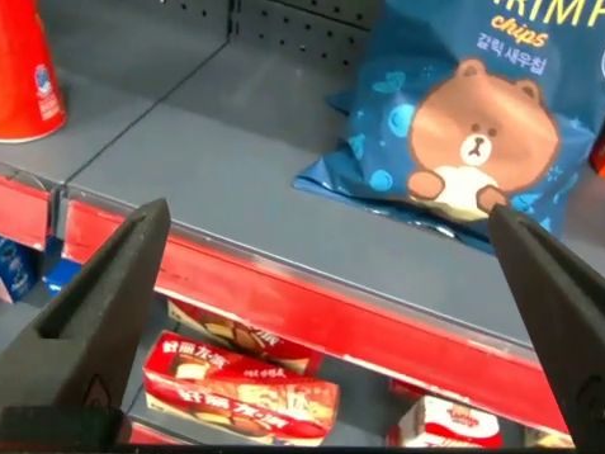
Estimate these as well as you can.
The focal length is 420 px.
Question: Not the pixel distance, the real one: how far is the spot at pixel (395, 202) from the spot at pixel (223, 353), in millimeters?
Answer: 332

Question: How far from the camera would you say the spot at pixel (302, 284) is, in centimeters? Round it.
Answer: 26

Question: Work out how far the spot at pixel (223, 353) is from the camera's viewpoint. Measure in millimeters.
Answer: 529

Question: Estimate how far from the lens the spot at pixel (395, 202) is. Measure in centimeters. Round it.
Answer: 31

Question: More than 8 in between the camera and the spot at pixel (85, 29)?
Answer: Yes

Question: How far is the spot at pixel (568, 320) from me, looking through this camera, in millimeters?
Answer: 85

